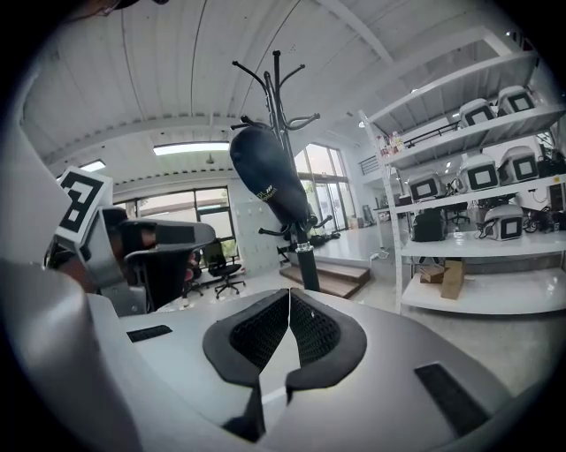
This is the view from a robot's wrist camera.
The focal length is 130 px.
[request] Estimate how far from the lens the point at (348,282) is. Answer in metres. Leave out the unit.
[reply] 1.71
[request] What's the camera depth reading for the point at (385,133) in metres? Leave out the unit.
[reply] 1.10
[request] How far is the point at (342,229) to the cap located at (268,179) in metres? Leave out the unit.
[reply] 5.97
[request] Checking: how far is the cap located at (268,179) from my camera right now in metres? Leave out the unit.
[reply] 0.29
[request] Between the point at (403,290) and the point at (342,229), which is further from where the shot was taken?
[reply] point at (342,229)
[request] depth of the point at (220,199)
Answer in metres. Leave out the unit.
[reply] 3.54
